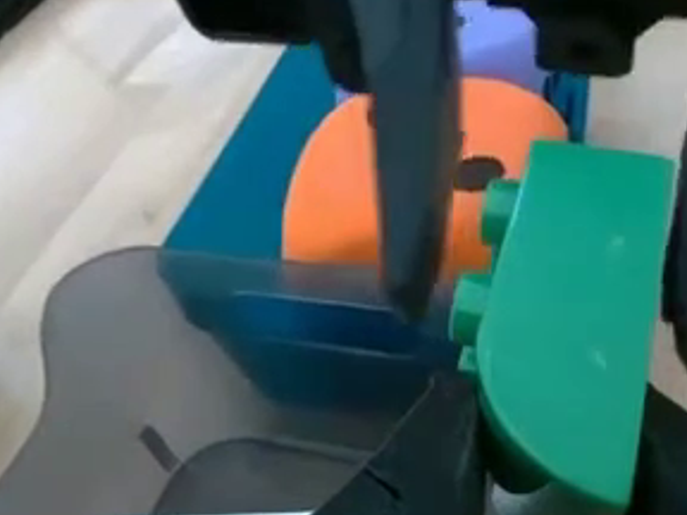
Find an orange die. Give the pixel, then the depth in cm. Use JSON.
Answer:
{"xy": [335, 184], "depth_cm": 22.6}

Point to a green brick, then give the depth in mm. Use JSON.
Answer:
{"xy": [573, 303], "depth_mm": 87}

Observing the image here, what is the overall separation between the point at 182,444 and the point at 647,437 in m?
0.21

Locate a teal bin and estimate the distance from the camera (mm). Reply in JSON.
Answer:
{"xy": [251, 292], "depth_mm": 218}

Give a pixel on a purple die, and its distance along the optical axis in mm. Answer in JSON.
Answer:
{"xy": [502, 41], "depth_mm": 261}

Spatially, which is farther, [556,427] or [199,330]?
[199,330]

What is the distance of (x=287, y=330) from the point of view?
0.741 feet

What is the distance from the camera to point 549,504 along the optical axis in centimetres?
8.2

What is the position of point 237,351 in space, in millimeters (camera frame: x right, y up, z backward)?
(-32, -29, -246)

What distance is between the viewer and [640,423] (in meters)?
0.08

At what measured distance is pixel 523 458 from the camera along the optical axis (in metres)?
0.08

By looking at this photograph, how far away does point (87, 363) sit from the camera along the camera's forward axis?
0.24 metres

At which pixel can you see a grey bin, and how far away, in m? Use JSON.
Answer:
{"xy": [98, 325], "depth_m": 0.233}

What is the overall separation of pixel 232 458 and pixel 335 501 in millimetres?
199

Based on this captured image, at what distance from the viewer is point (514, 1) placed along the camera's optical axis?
0.522ft

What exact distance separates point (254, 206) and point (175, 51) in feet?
0.87

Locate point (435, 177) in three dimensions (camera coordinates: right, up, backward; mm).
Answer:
(13, 11, -110)

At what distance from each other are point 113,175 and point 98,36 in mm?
164

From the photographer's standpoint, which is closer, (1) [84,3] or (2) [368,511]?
(2) [368,511]

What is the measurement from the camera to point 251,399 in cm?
26.4

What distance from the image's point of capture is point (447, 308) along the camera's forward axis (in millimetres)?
191

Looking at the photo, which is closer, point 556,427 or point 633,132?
point 556,427
